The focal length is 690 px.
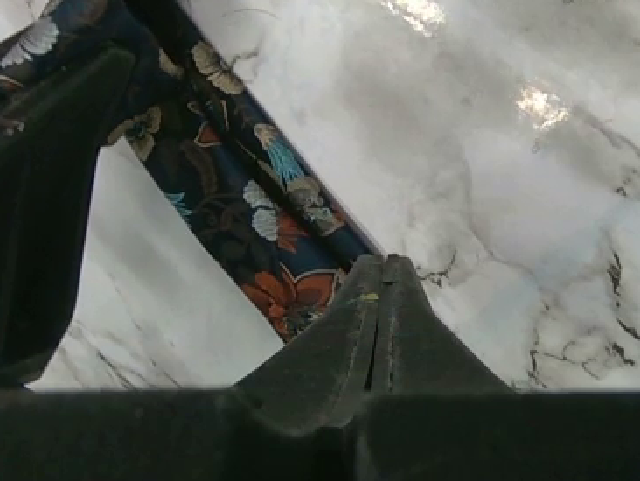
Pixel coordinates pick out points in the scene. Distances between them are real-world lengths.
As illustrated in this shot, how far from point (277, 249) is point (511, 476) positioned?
0.568 feet

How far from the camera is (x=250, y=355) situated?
235 mm

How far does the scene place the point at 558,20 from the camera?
0.458 ft

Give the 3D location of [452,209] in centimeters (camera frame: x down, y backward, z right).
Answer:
(-0.8, -17.2, 3.4)

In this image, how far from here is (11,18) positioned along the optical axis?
0.242m

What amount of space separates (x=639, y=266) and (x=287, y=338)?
0.356 ft

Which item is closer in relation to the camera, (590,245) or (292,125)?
(590,245)

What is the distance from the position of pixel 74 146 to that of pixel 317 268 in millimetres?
71

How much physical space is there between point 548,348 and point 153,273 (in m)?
0.139

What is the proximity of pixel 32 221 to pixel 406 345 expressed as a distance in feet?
0.376

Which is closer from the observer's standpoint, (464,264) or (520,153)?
(520,153)

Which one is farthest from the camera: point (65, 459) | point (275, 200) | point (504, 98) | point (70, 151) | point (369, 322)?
point (275, 200)

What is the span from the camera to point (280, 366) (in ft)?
0.301

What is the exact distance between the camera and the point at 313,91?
0.182m

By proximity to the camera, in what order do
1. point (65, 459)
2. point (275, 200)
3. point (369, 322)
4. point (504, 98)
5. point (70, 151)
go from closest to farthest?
point (65, 459) < point (369, 322) < point (504, 98) < point (70, 151) < point (275, 200)

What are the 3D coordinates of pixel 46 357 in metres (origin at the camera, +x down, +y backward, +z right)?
(0.029, -0.187, -0.069)

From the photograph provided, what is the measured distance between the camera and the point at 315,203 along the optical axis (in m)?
0.194

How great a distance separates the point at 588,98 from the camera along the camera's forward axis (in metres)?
0.142

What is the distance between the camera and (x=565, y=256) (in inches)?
6.25

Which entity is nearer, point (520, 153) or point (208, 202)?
point (520, 153)

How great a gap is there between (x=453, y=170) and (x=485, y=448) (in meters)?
0.140

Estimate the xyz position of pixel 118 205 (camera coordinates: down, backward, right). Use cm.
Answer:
(-1.2, -24.5, -6.8)

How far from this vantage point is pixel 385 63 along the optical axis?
0.549 feet
